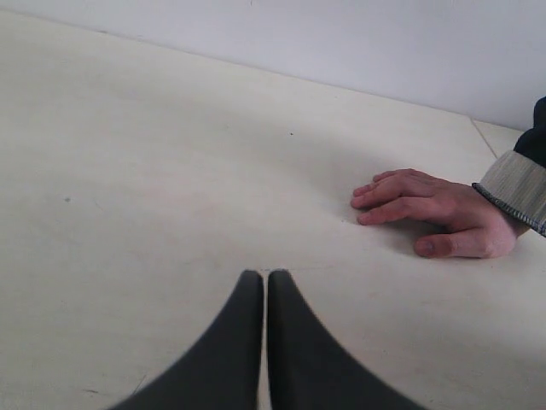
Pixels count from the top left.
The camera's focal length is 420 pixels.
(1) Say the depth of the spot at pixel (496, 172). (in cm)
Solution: 45.1 centimetres
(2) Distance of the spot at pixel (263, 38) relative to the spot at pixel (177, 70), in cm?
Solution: 13.9 centimetres
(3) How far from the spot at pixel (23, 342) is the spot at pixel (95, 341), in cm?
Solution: 4.0 centimetres
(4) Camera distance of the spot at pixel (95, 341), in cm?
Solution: 26.6 centimetres
